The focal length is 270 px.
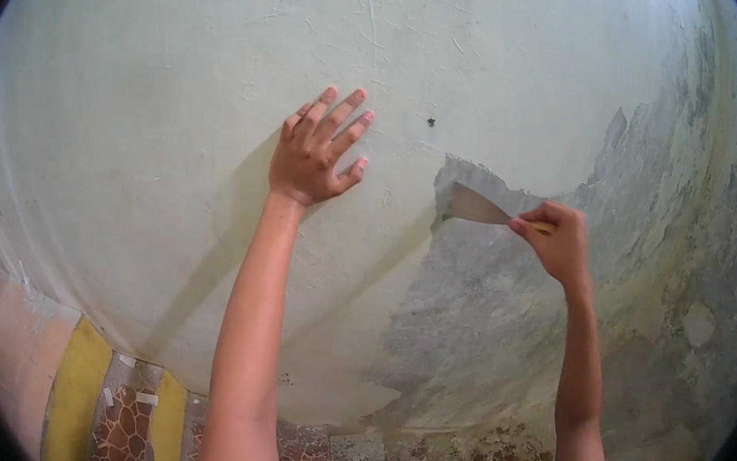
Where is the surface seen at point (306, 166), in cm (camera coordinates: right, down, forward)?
(-7.4, -7.5, 31.2)

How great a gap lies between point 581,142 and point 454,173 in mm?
257

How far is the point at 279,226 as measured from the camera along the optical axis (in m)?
0.301

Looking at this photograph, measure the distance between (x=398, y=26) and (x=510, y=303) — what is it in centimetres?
61.1

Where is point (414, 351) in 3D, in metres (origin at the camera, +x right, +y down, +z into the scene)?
(0.118, 0.316, 0.655)

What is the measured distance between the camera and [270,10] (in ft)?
0.742

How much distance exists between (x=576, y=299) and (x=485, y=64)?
321 millimetres

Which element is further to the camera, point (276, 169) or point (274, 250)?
point (276, 169)

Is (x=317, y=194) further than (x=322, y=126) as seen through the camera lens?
Yes

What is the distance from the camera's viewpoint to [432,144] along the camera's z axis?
34.6 centimetres

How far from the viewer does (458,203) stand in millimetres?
391

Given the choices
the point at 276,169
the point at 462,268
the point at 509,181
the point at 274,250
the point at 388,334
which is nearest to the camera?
the point at 274,250

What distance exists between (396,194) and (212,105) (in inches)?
11.23

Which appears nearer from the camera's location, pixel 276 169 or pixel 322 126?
pixel 322 126

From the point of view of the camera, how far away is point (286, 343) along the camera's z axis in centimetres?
57.3

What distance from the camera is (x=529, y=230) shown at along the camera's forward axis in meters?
0.302

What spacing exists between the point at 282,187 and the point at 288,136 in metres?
0.066

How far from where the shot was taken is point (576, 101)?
0.999 ft

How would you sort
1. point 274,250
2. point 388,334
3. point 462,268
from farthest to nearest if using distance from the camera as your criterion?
point 388,334 → point 462,268 → point 274,250

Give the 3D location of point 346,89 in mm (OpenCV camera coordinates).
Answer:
(-27, -169, 297)

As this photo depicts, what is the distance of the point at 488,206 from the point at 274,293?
29.3 cm

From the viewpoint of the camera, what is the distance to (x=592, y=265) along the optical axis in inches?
21.46

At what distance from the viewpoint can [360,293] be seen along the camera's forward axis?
19.69 inches
